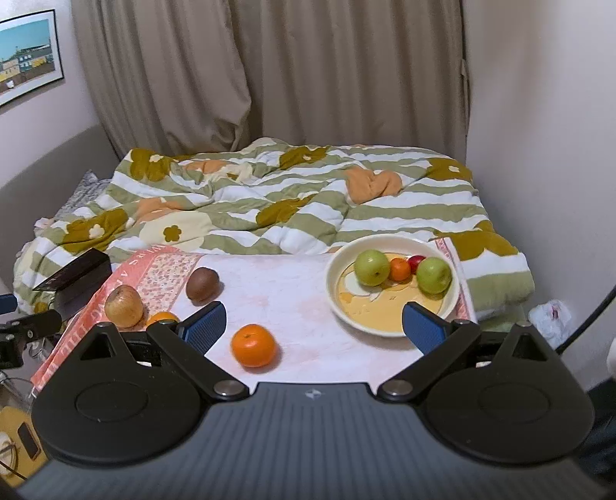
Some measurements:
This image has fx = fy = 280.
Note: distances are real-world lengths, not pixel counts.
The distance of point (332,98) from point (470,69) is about 72.9 centimetres.
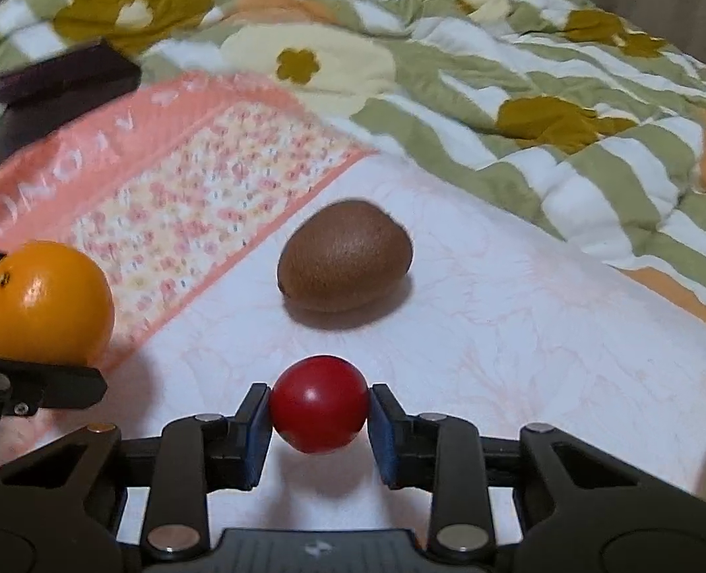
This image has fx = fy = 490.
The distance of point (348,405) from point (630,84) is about 85.8 centimetres.
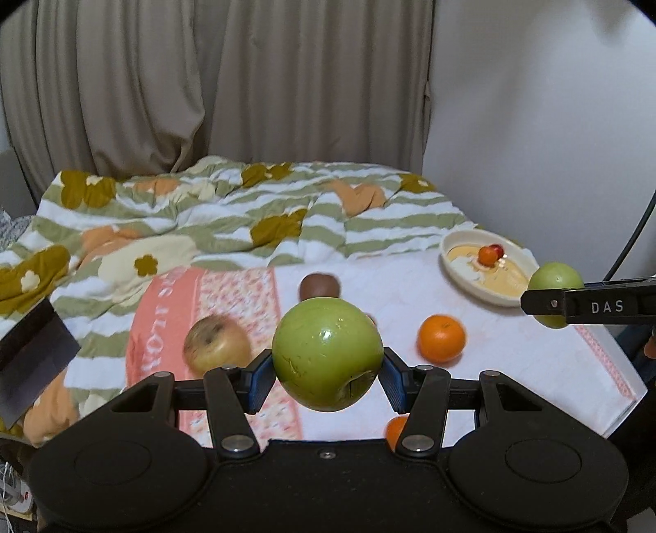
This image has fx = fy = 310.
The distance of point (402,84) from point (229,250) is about 123.4 centimetres.
